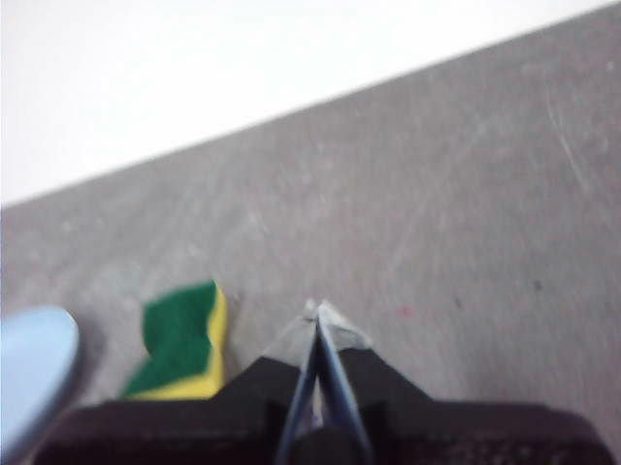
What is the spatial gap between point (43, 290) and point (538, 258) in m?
0.547

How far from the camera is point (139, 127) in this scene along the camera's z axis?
31.87 inches

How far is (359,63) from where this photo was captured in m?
0.734

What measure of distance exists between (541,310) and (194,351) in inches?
9.41

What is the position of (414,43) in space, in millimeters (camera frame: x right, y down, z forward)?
(157, -306, 713)

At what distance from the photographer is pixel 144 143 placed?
82.8 cm

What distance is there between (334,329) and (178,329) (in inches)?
10.29

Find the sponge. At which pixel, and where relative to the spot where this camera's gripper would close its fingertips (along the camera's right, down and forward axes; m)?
(182,341), offset (-0.102, 0.057, 0.197)

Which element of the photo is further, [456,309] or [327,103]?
[327,103]

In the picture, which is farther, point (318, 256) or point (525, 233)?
point (318, 256)

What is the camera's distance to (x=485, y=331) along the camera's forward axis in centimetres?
28.1

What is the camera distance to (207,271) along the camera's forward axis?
45.0 centimetres

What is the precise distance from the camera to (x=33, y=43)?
0.730m

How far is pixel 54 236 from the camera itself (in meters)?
0.674

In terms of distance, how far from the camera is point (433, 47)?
2.354ft

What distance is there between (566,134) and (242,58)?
517 millimetres

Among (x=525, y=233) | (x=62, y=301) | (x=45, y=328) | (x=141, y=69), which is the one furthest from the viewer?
(x=141, y=69)

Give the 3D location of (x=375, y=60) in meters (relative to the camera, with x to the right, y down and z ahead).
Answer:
(0.096, -0.285, 0.731)

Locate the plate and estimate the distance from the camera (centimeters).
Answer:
[34,372], 40.3 centimeters
